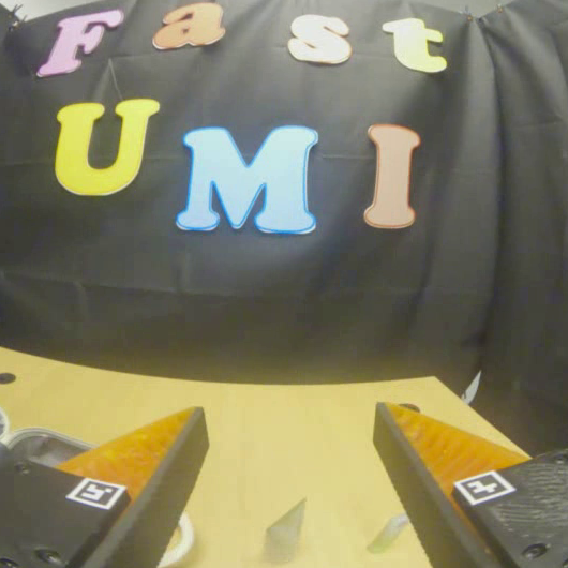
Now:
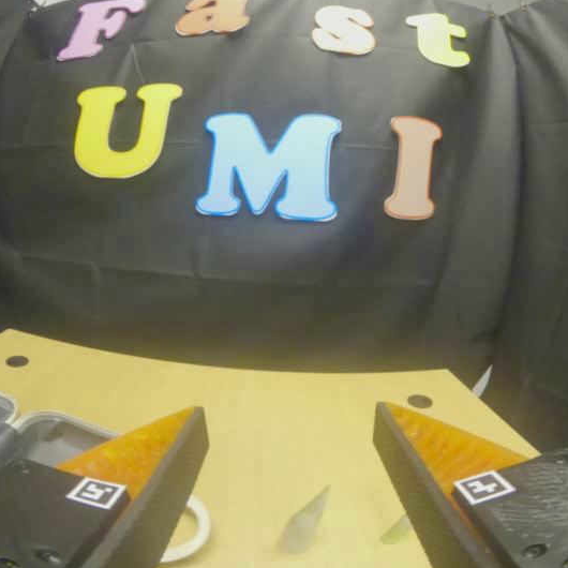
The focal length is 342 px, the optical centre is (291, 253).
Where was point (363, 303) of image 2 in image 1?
[347, 314]
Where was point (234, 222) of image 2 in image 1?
[214, 237]
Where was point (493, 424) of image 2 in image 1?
[487, 428]
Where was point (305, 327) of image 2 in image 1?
[290, 339]
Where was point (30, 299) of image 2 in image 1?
[16, 317]
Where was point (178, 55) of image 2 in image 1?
[155, 69]
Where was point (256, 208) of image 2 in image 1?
[236, 222]
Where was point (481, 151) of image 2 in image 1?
[461, 157]
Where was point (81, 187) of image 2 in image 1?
[64, 204]
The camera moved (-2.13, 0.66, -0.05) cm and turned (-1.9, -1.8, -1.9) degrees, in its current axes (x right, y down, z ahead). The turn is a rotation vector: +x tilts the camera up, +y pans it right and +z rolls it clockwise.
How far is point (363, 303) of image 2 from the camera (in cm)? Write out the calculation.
In image 1: (347, 314)
Lens distortion: too large to triangulate
Depth ~ 84.4 cm
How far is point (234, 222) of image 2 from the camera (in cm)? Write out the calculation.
In image 1: (214, 237)
Lens distortion: small
Without the rotation = (214, 237) rotated by (1.9, 1.8, 1.9) degrees = (226, 223)
Shift in x = 226 - 234 = -8 px, too small to triangulate
Depth ~ 82.1 cm
